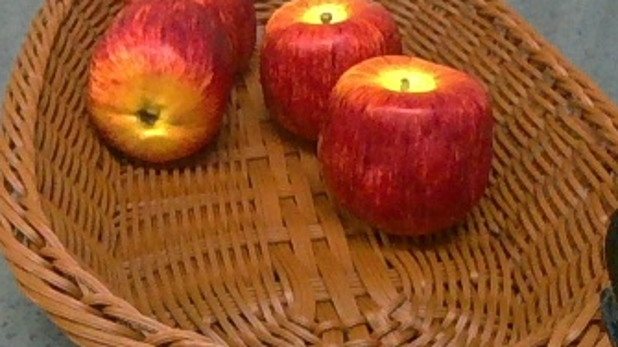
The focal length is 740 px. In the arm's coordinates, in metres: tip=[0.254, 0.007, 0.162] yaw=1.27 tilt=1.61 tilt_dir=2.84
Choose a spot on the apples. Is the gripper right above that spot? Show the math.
Apples: pixel (404, 143)
Going straight down, the gripper lands: below the image
Error right in the image ~ 0.061 m
Error up in the image ~ 0.150 m
Image right, in the arm's axes = (cos(yaw), sin(yaw)) = (cos(1.27), sin(1.27)) = (0.296, 0.955)
Image up, in the arm's axes = (-sin(yaw), cos(yaw)) = (-0.955, 0.296)
Move = error right * image right + error up * image up = 0.061 * (0.296, 0.955) + 0.150 * (-0.955, 0.296) = (-0.125, 0.103) m
Goal = tip + move = (0.254, 0.007) + (-0.125, 0.103) = (0.129, 0.110) m
Distance to move = sqrt((-0.125)**2 + 0.103**2) = 0.162 m
Lined up (within 0.02 m)? 0.162 >= 0.02, so no
